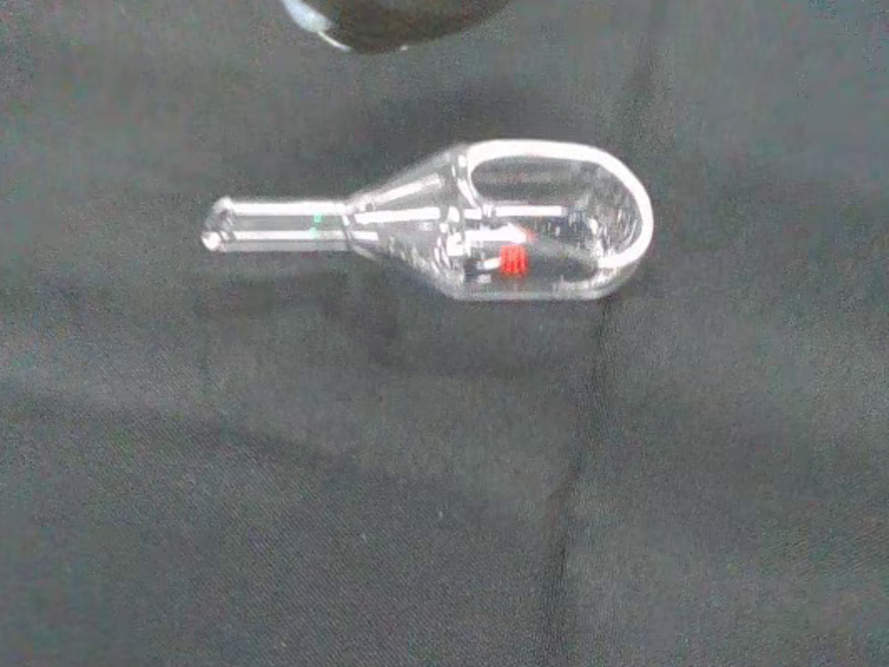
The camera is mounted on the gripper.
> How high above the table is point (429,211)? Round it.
2 cm
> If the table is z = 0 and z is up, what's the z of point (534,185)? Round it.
2 cm
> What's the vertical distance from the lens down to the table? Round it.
21 cm
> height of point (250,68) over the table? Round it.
0 cm
